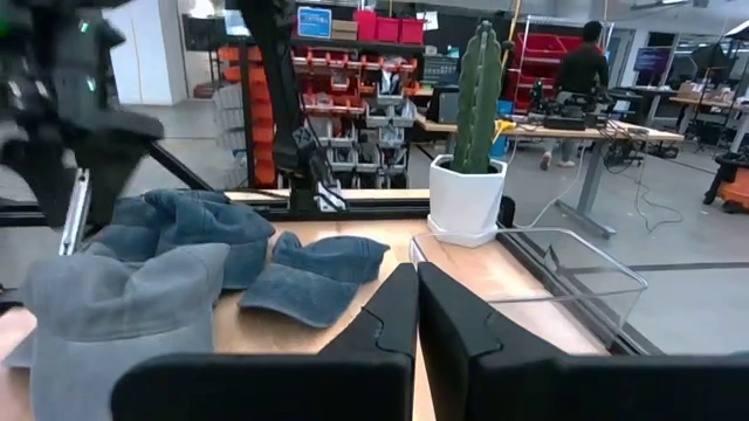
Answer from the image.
What's the camera depth reading for the cactus? Measure in cm. -> 60.4
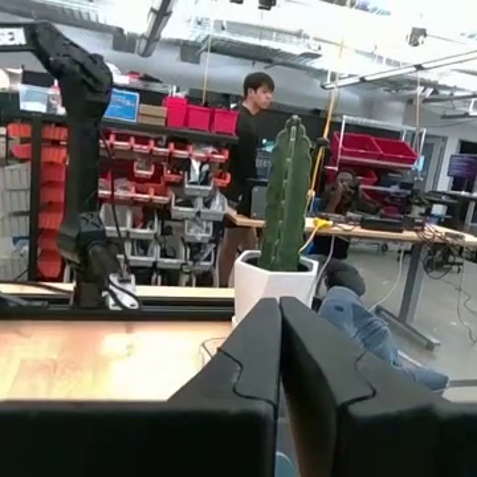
What's the camera depth reading for the cactus? Measure in cm. -> 66.0
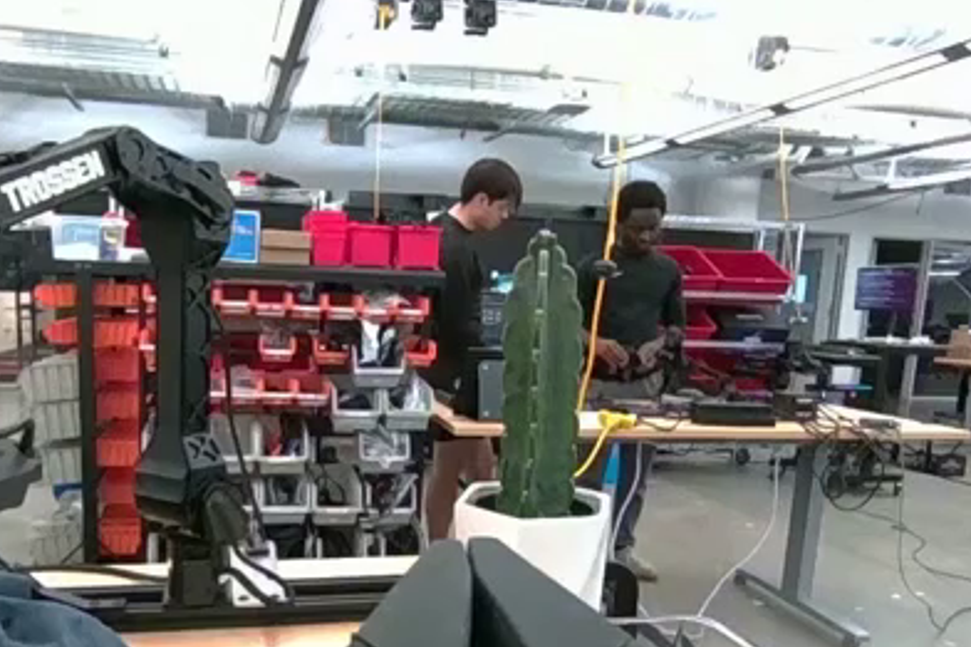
What's the camera depth reading for the cactus? Measure in cm. -> 67.3
